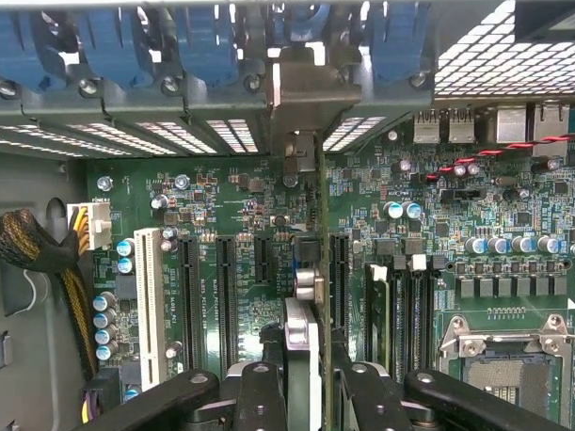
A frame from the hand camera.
Tell me how far it is between the green motherboard at column 238, row 215 and the point at column 366, row 160.
around 0.076 meters
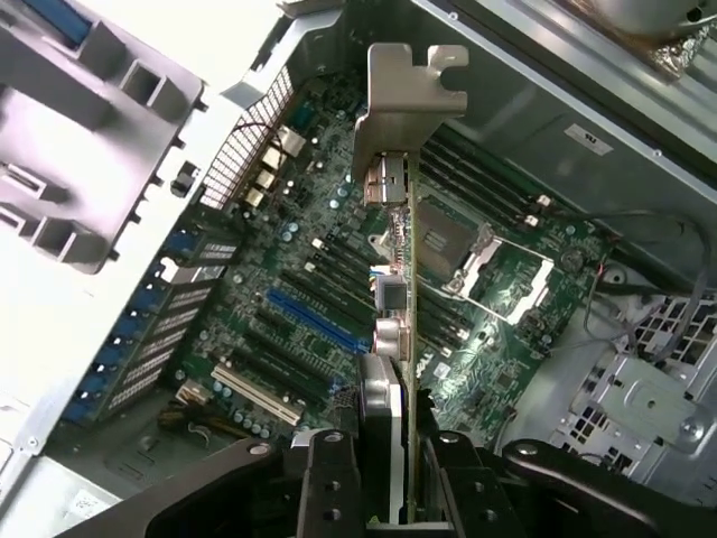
Tell me how far it is between the board at column 280, row 280 and the CPU socket at column 476, row 259.
around 0.173 meters
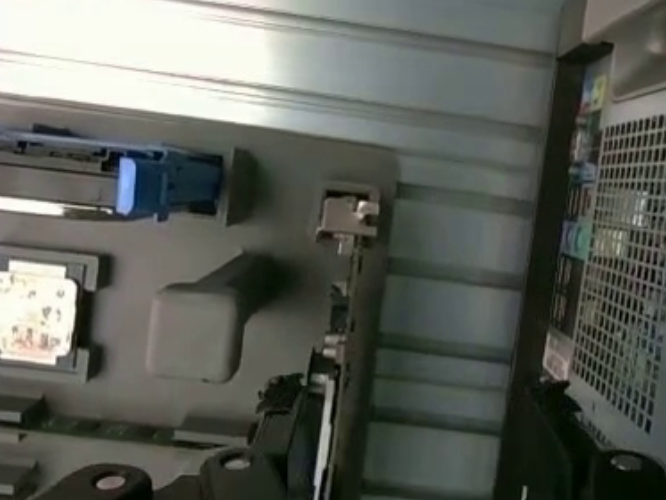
Tell me how far it is between the gpu at column 336, row 329 and the gray tray at column 193, row 329.
around 0.084 meters
